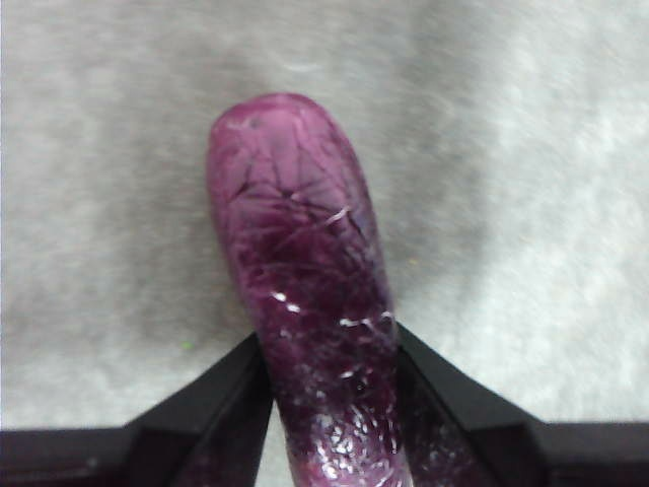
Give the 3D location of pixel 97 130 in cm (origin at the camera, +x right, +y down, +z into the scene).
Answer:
(-6.0, -2.9, 11.9)

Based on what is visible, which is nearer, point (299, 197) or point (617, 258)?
point (299, 197)

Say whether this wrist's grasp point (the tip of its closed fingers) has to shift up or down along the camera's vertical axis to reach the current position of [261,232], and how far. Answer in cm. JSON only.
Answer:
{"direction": "up", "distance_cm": 2.9}

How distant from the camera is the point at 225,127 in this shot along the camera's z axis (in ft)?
0.32

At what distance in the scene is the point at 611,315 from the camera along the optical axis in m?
0.17

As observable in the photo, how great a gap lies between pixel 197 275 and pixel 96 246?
2.7 cm

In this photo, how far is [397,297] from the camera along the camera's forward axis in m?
0.15

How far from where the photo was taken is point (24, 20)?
111 mm

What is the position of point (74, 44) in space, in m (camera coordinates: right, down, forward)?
(-0.064, -0.050, 0.115)

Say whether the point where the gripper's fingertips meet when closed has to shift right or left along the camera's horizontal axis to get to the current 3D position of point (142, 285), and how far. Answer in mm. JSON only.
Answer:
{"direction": "left", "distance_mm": 52}

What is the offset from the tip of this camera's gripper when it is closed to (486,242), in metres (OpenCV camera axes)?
(0.051, -0.027, 0.021)

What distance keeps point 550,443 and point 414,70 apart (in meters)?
0.11

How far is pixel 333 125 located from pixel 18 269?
87mm

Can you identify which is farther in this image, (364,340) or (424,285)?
(424,285)

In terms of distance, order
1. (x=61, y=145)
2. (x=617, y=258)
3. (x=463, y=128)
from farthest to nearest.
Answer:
(x=617, y=258) → (x=463, y=128) → (x=61, y=145)

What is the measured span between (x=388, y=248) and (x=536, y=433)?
0.299 feet

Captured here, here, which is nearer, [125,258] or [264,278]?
[264,278]

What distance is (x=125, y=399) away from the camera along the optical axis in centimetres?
12.8

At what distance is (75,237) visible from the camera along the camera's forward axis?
12.0 centimetres

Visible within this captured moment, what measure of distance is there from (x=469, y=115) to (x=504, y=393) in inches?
3.81

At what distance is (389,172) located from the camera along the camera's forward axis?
14.2 cm

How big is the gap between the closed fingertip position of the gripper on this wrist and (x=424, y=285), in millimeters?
37

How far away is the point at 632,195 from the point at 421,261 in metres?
0.09

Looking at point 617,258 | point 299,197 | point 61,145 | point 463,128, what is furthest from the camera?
point 617,258

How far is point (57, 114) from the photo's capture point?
0.380 feet

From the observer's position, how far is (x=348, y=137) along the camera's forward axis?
0.448ft

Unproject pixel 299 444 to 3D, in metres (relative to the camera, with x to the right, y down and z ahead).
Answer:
(-0.007, 0.046, 0.105)
